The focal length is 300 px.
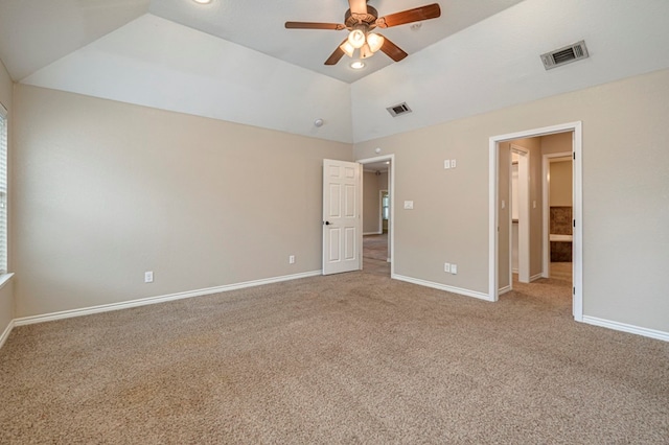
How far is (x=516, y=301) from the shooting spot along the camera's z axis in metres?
3.83

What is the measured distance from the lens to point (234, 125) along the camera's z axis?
4305mm

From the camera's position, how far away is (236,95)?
394 cm

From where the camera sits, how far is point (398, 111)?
4.50 meters

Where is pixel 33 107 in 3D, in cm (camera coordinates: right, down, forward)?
(-308, -118, 303)

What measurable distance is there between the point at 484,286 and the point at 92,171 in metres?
4.94

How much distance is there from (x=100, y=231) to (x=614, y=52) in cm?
552

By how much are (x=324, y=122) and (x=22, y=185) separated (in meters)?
3.82

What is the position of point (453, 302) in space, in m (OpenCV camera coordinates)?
(1.52, 1.02, 3.78)

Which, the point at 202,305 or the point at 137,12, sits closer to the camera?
the point at 137,12

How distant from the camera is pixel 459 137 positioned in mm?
4141

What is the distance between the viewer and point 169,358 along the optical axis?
2.36 metres

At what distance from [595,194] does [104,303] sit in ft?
18.1

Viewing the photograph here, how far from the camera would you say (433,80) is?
3.78 metres

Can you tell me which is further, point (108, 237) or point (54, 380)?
point (108, 237)

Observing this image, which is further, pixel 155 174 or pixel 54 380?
pixel 155 174

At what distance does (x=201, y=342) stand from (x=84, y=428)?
42.3 inches

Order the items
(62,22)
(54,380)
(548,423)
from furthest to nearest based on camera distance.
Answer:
(62,22), (54,380), (548,423)

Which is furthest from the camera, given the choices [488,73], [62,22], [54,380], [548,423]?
[488,73]

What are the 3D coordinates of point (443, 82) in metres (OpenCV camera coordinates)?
(1.38, -1.77, 3.73)

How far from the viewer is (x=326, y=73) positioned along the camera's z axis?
414 centimetres

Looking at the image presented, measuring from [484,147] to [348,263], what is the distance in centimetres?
295

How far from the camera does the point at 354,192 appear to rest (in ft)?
18.4
